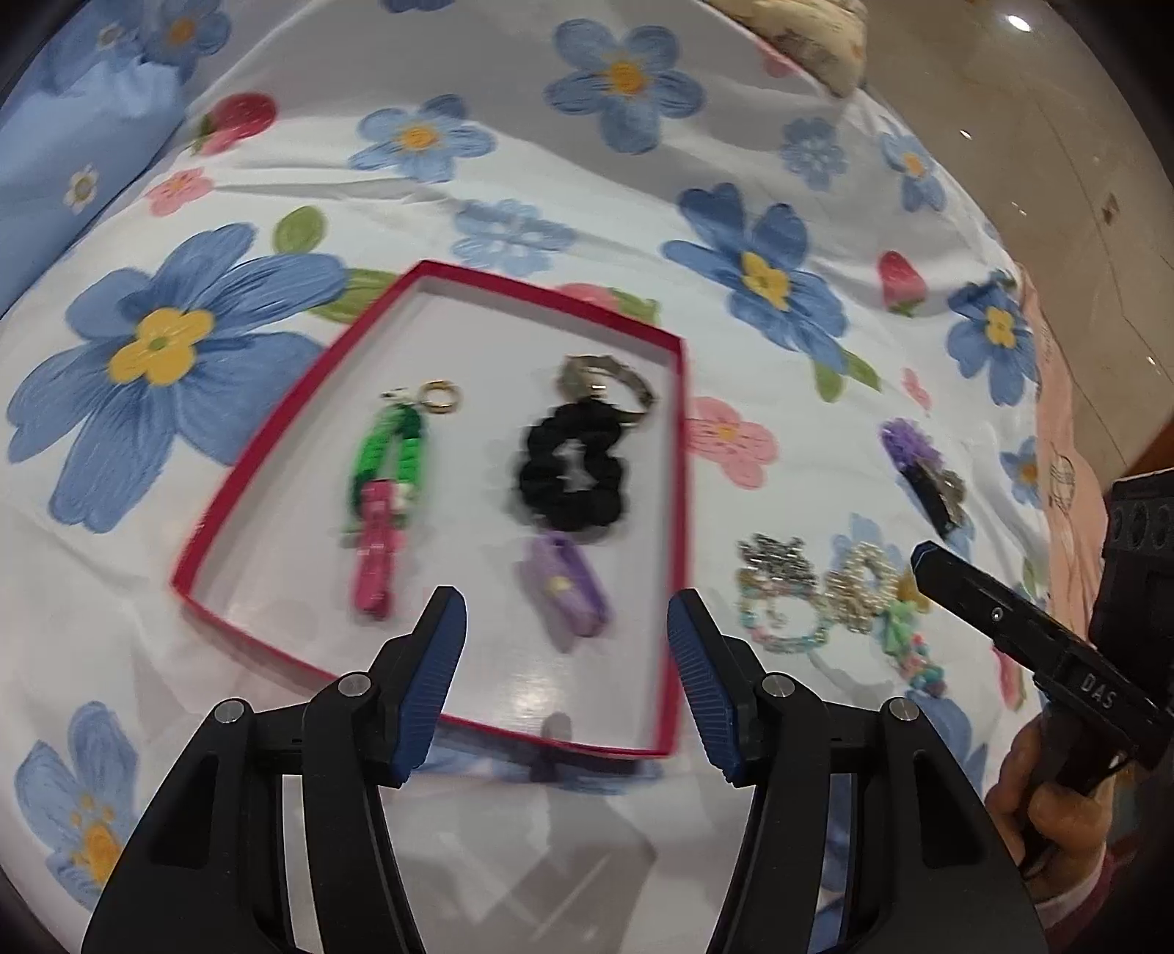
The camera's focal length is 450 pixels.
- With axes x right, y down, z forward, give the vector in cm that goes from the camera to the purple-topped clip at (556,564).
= (-0.4, 3.5, 19.3)
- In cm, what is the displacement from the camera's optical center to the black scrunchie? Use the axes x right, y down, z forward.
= (1.2, -3.3, 24.6)
